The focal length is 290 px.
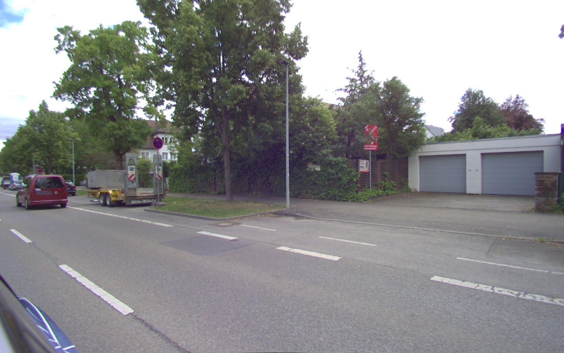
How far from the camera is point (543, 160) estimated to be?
13045 mm

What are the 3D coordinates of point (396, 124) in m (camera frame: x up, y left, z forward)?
(2.56, -6.16, 15.21)

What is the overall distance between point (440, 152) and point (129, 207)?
17092mm

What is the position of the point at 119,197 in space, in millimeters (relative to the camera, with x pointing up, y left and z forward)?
(-1123, 8229, 15293)

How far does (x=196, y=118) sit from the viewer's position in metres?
14.0

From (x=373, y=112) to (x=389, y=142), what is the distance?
318 centimetres

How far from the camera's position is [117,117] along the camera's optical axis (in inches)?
1069

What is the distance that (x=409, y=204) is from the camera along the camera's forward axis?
39.1 feet

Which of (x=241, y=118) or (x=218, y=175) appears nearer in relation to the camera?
(x=241, y=118)

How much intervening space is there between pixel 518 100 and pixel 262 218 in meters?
40.6

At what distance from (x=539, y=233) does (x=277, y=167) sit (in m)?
11.8

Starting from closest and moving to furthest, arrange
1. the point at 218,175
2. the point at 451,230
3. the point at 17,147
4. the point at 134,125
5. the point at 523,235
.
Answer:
the point at 523,235 → the point at 451,230 → the point at 218,175 → the point at 134,125 → the point at 17,147

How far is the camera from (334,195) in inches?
561

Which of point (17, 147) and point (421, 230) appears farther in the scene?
point (17, 147)

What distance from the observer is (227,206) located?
535 inches

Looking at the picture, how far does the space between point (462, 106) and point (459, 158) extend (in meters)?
20.0

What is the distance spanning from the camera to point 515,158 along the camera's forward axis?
13.7 metres

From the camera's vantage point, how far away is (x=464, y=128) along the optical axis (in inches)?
1214

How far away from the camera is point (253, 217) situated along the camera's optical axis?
10.8 meters

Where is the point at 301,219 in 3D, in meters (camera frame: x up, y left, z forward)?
(-1.51, -0.85, 10.23)

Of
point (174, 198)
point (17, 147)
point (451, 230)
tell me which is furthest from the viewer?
point (17, 147)

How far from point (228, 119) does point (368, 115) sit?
665 cm

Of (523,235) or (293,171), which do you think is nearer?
(523,235)
